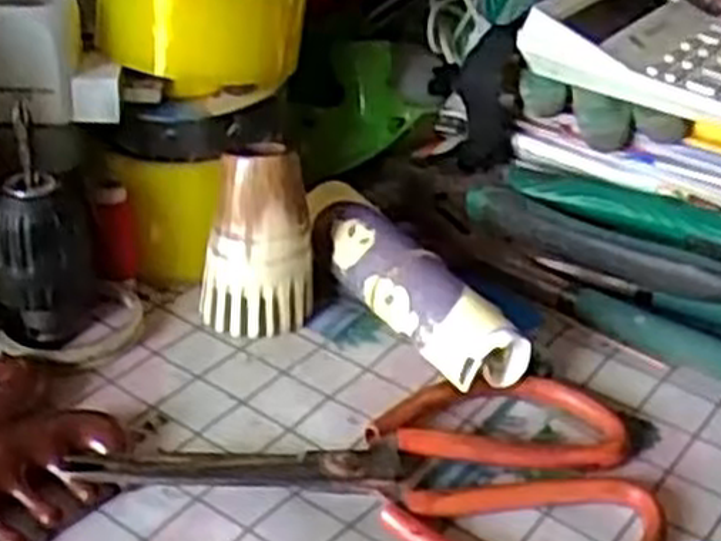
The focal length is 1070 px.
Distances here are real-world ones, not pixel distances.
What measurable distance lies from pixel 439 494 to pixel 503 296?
141 mm

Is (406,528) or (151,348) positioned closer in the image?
(406,528)

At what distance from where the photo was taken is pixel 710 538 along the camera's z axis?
37.8cm

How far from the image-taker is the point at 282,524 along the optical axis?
0.37 metres

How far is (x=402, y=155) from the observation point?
56.5 centimetres

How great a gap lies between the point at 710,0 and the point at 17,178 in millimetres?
384

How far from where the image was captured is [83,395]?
42.4 cm

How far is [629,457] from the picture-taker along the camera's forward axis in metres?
0.40

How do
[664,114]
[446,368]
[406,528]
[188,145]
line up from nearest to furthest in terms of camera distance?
[406,528] < [446,368] < [188,145] < [664,114]

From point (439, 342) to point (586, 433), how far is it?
0.07 m

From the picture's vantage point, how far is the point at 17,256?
1.348 feet

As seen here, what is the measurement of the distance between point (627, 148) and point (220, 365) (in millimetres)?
229

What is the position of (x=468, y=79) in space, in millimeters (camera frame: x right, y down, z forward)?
(54, -97, 542)

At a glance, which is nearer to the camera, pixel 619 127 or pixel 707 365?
pixel 707 365

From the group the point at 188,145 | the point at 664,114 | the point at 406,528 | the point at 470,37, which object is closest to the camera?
the point at 406,528

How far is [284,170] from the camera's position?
434 millimetres

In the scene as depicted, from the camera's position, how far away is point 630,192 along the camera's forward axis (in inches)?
20.39

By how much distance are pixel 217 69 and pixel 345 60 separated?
0.10m

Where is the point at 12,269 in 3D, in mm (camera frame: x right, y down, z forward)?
(-136, 0, 414)

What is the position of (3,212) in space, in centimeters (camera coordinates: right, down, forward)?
(-13.7, -2.2, 40.7)

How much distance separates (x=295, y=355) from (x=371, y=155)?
14.2 centimetres

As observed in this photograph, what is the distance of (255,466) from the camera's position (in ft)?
1.24

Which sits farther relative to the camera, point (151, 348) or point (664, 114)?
point (664, 114)
